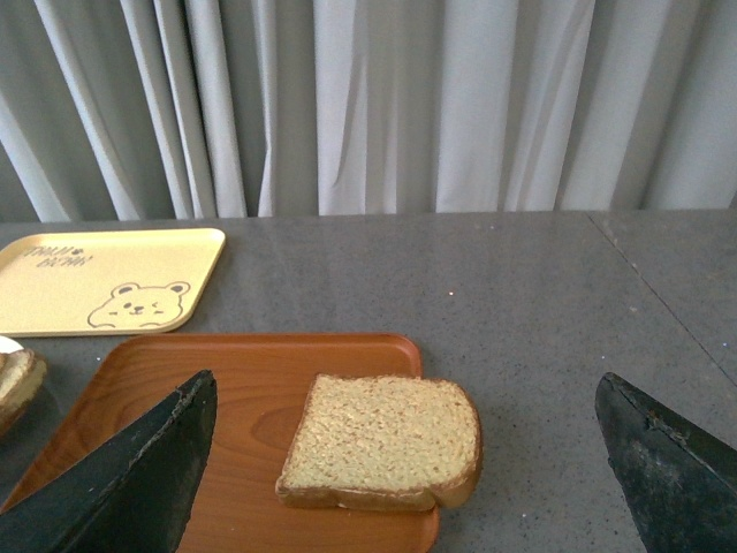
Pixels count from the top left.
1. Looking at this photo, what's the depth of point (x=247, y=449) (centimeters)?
36.6 cm
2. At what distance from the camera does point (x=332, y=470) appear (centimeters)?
32.8 cm
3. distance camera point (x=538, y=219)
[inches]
27.4 in
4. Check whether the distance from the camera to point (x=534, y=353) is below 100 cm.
yes
